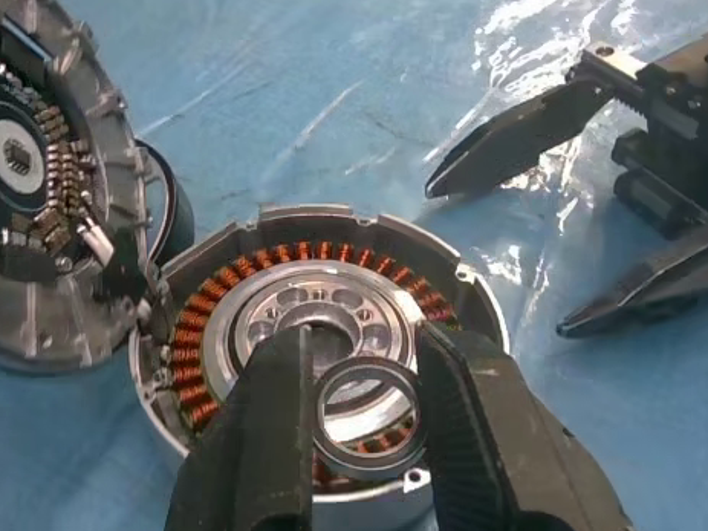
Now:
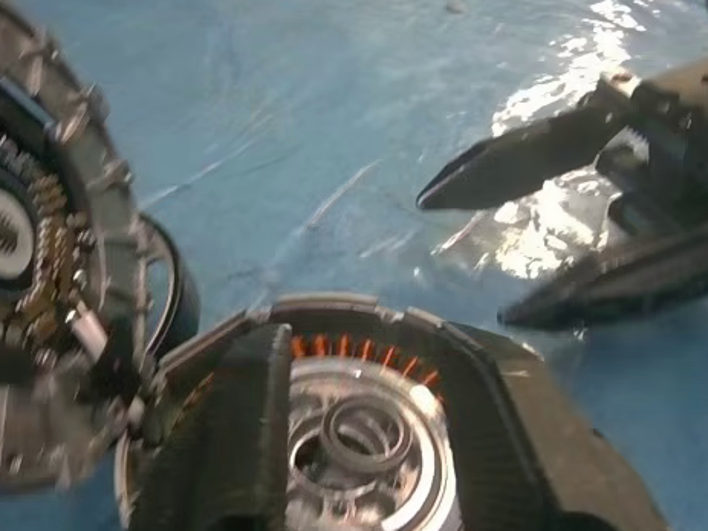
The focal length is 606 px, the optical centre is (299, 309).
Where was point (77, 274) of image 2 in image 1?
[83, 193]
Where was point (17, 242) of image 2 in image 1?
[30, 165]
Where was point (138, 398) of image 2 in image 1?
[145, 300]
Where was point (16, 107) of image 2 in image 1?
[17, 45]
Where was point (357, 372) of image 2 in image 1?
[337, 271]
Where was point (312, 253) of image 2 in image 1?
[299, 172]
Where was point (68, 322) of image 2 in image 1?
[79, 232]
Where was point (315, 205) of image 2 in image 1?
[301, 127]
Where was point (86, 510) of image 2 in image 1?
[107, 400]
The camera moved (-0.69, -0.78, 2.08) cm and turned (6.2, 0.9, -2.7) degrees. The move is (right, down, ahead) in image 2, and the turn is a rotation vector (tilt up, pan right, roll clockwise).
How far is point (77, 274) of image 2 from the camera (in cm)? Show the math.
Match in image 1: (83, 193)
Lens distortion: small
Without the rotation = (83, 193) rotated by (-6.2, -0.9, 2.7) degrees = (80, 249)
Parallax in y = 249 − 274 = -25 px
Pixels from centre = 249 − 309 = -60 px
Depth = (focal length × move down − pixels from centre × move ahead) ÷ parallax = (606 × (-0.78) − (-60) × 2.08) ÷ (-25) = (-472.68 − (-124.8)) ÷ (-25) = -347.88 ÷ (-25) = 13.9 cm
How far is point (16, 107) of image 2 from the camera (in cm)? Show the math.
Match in image 1: (17, 45)
Lens distortion: small
Without the rotation = (17, 45) rotated by (-6.2, -0.9, 2.7) degrees = (28, 106)
Parallax in x = 28 − 16 = 12 px
Pixels from centre = 28 − 299 = -271 px
Depth = (focal length × move right − pixels from centre × move ahead) ÷ parallax = (606 × (-0.69) − (-271) × 2.08) ÷ 12 = (-418.14 − (-563.68)) ÷ 12 = 145.54 ÷ 12 = 12.1 cm
